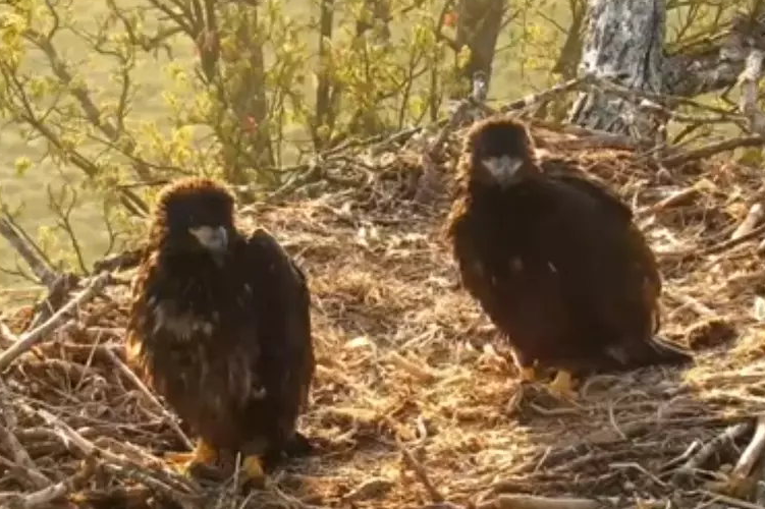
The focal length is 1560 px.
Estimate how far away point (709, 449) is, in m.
3.979
